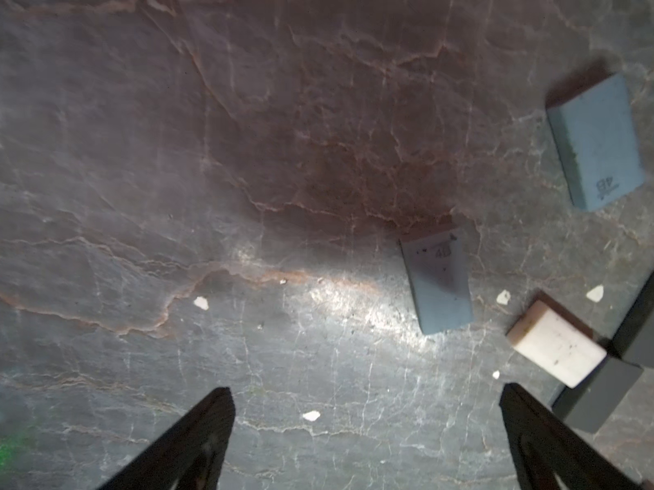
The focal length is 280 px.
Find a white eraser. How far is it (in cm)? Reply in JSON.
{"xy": [556, 344], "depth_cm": 13.4}
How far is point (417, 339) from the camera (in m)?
0.140
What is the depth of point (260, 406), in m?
0.145
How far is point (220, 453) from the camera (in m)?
0.088
